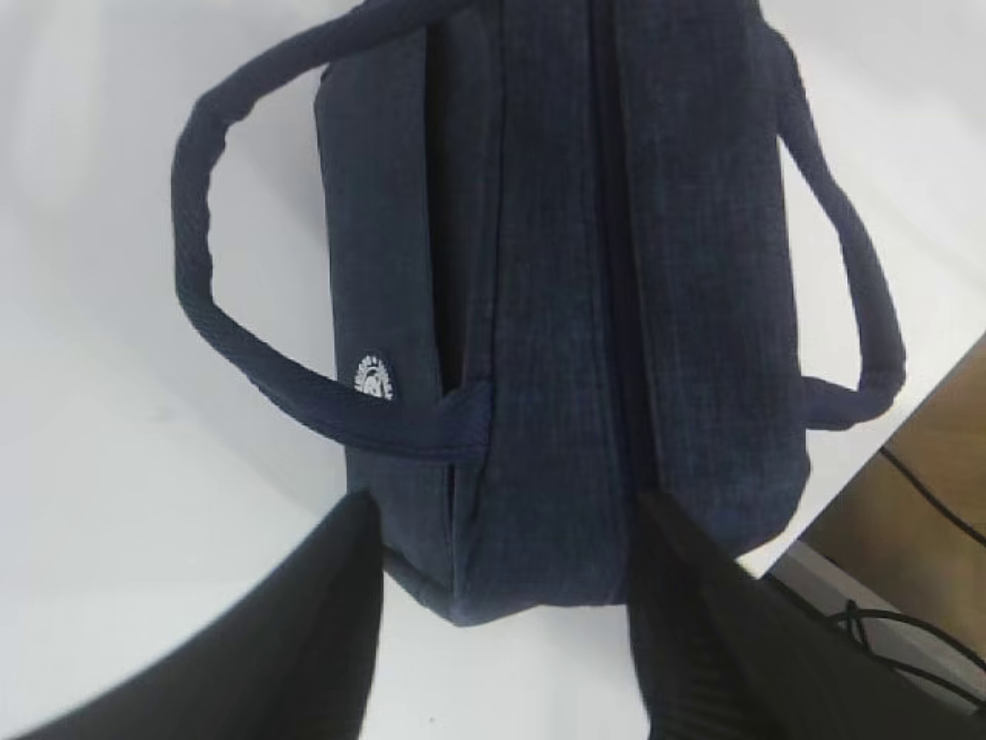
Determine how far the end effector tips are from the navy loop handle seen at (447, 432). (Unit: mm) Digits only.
78
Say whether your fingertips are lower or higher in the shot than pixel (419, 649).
higher
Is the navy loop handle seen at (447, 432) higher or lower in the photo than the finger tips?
higher
